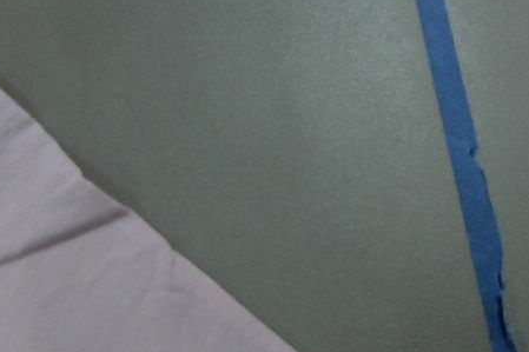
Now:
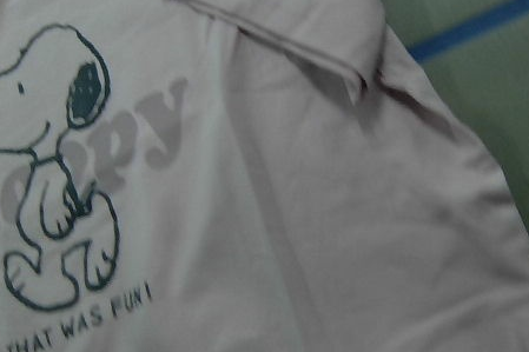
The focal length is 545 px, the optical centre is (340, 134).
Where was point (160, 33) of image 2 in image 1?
out of view
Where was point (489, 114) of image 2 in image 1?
out of view
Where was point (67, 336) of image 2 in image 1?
out of view
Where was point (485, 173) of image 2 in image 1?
out of view
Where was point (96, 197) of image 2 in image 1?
out of view
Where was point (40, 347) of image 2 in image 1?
out of view
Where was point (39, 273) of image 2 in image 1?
out of view
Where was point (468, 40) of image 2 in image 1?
out of view
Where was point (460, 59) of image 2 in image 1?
out of view
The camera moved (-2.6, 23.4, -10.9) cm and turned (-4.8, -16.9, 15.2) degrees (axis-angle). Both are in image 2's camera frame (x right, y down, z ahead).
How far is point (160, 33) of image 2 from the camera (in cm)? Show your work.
Same point in image 1: out of view, so can't triangulate
Depth by eye ≈ 31.1 cm
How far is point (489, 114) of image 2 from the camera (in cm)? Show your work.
Same point in image 1: out of view, so can't triangulate
Depth by eye ≈ 24.1 cm
